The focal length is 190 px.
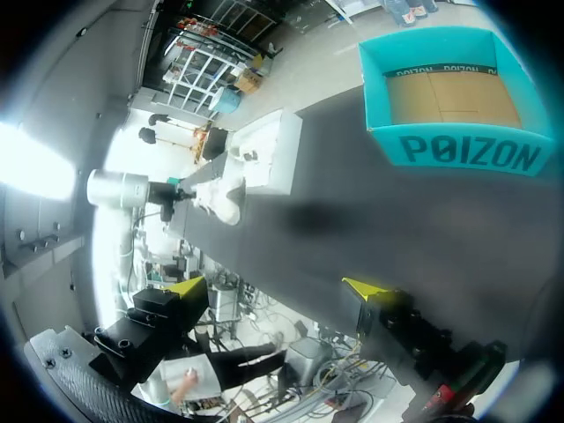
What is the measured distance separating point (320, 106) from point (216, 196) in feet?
1.583

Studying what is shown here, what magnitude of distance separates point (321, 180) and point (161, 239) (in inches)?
173.36

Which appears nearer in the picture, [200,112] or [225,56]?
[225,56]

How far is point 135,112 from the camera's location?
3248 mm

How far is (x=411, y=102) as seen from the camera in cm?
30.9

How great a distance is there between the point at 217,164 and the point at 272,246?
33.74 inches

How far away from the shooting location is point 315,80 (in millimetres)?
1709

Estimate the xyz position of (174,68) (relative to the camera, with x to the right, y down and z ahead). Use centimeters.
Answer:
(-217.3, -309.7, 264.1)

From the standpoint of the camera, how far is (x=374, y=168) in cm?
39.7

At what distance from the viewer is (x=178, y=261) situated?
124.34 inches

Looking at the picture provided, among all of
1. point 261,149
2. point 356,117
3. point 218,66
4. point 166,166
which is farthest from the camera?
point 166,166

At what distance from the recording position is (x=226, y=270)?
2.281 meters

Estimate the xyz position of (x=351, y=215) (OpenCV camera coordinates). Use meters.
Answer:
(0.184, 0.007, 0.432)

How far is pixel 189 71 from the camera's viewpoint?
2.853 meters

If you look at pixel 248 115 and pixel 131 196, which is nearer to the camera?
pixel 131 196

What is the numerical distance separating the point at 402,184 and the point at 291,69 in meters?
2.709

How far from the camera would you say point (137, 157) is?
3.447 m
